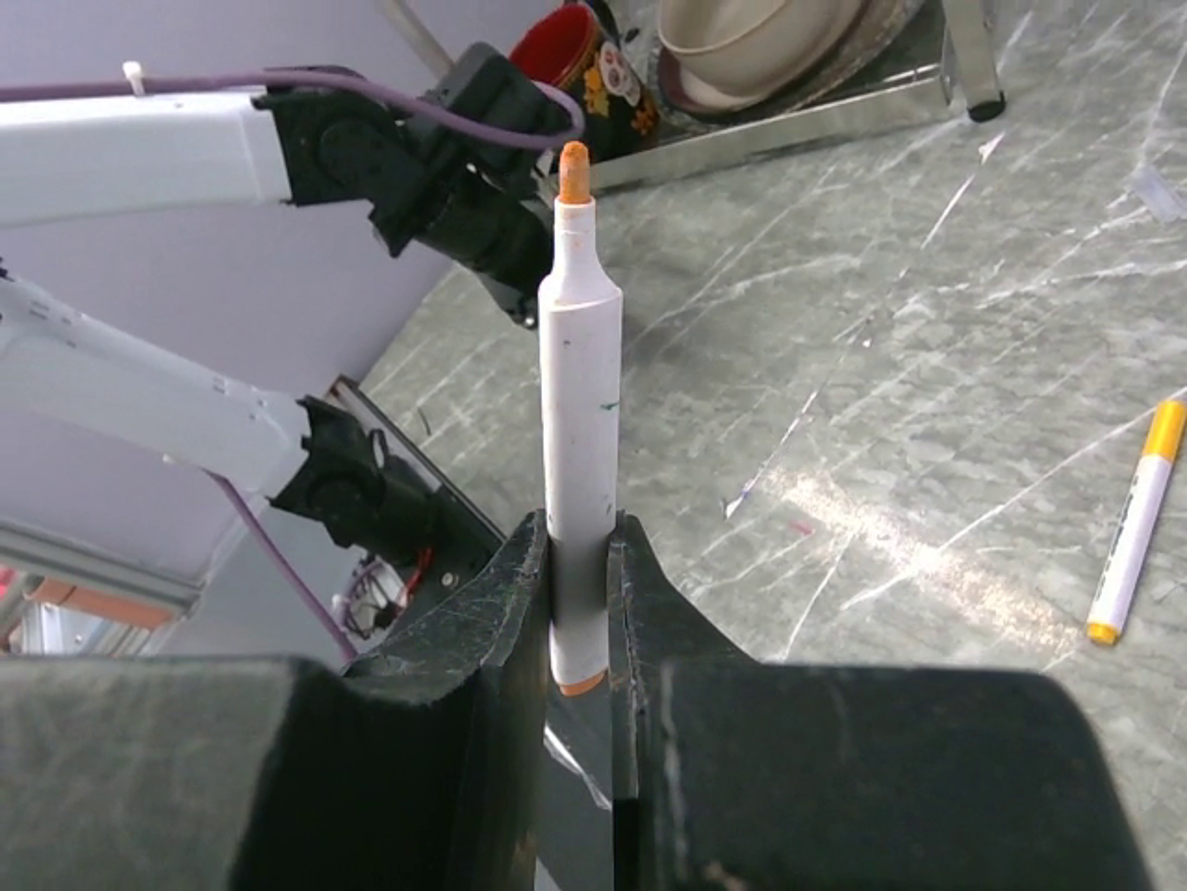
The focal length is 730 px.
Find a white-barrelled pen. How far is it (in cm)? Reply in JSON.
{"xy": [579, 296], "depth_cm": 10.7}
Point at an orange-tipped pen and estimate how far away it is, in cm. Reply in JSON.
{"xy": [575, 158], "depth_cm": 10.1}
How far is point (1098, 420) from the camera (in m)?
0.372
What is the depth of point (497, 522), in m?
0.594
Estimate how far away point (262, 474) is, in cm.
49.4
